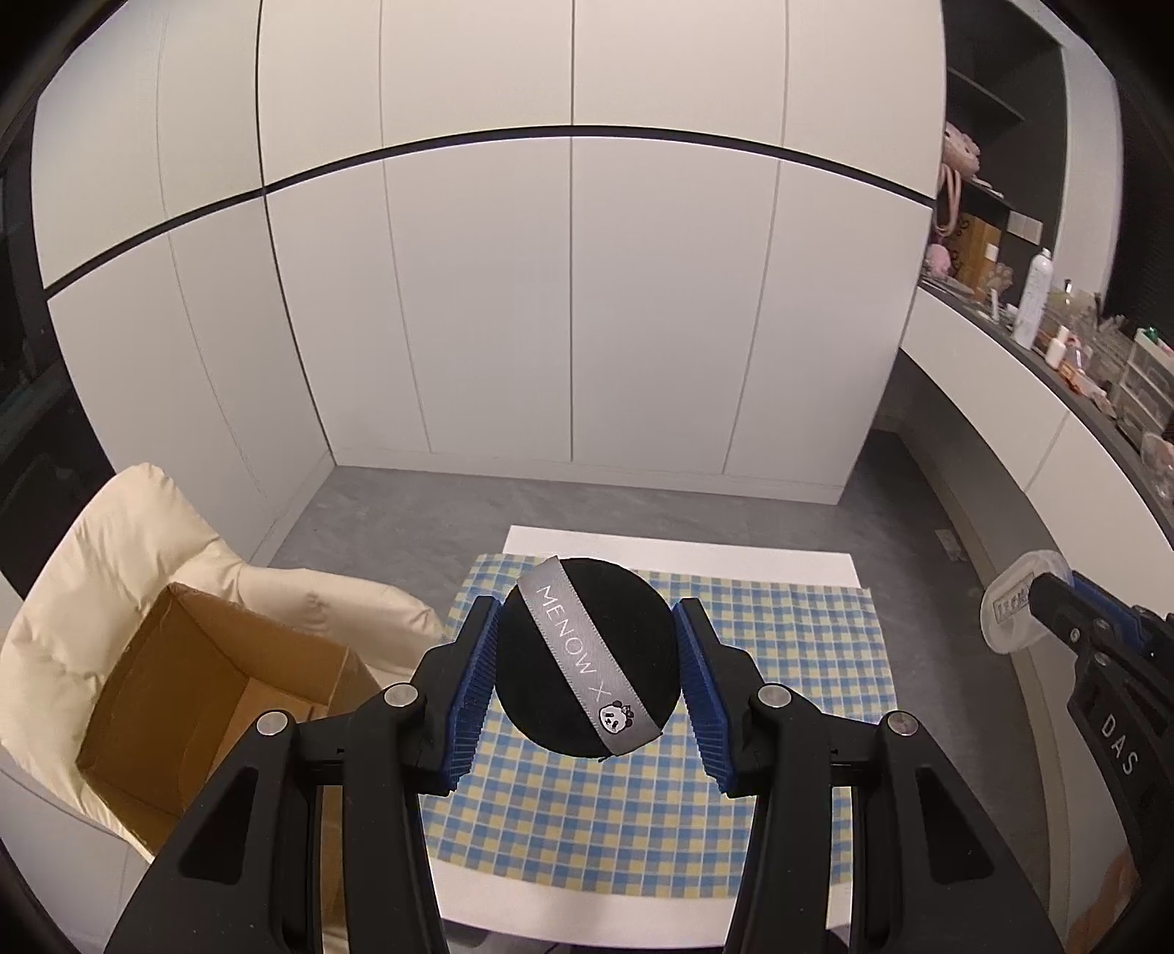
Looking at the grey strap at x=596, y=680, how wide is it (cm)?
1.3 centimetres

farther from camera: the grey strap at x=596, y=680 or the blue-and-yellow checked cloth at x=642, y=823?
The blue-and-yellow checked cloth

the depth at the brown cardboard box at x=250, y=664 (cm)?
44.8 centimetres

